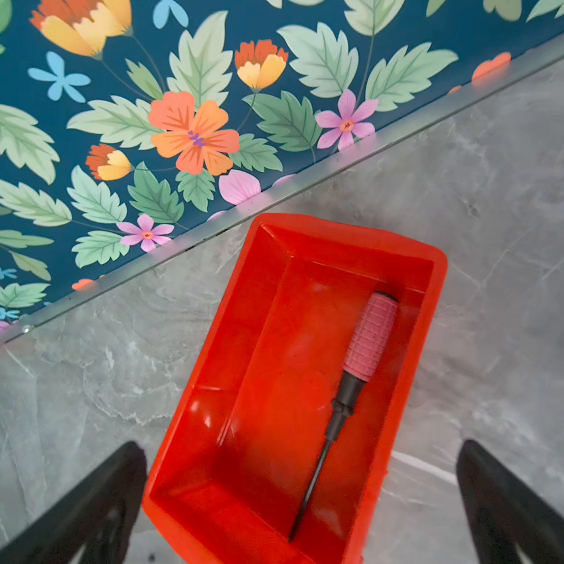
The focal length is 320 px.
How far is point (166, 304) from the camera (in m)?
0.33
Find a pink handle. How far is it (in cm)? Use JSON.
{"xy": [376, 322], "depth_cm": 21.3}
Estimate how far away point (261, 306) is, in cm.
25.3
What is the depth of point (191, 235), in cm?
35.5
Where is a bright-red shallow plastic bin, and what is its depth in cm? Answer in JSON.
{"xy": [243, 441], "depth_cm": 24.0}
